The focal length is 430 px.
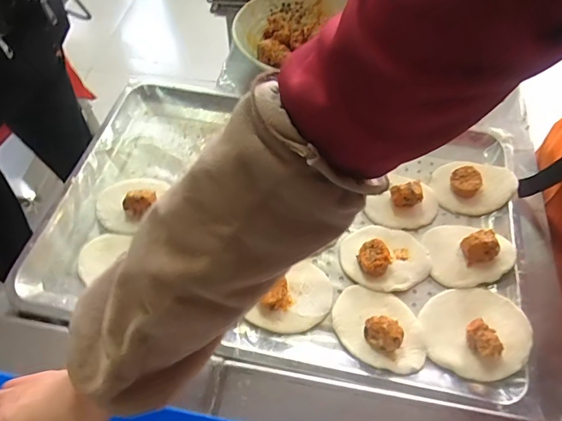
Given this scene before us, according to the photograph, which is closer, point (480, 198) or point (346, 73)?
point (346, 73)

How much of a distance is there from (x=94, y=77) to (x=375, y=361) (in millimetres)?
1637

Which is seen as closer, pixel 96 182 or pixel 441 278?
pixel 441 278

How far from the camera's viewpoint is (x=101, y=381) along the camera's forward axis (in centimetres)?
27.9

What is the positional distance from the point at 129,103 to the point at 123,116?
0.082 ft

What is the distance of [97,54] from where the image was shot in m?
1.686

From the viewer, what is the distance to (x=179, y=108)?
659 millimetres

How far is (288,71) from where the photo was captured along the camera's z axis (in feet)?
0.893

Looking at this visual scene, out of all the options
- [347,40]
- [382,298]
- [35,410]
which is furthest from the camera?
[382,298]

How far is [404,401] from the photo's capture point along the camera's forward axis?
395 millimetres

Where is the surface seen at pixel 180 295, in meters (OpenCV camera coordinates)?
(-0.065, 0.055, 0.275)

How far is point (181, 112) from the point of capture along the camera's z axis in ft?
2.160

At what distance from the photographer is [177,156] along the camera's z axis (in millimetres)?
618

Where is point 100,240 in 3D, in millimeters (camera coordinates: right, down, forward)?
(-227, 38, 535)

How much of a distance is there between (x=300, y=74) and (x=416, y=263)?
0.328 meters

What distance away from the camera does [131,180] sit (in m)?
0.585

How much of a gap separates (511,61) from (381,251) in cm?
31.4

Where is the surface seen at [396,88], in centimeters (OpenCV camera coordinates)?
(5.9, -6.2, 21.6)

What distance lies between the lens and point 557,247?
557 millimetres

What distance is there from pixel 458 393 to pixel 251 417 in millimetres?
208

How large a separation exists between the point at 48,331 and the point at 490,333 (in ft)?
1.483

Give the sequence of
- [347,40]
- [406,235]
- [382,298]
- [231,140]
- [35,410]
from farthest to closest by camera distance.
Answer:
[406,235] → [382,298] → [35,410] → [231,140] → [347,40]

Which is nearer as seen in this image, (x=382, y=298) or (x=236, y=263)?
(x=236, y=263)
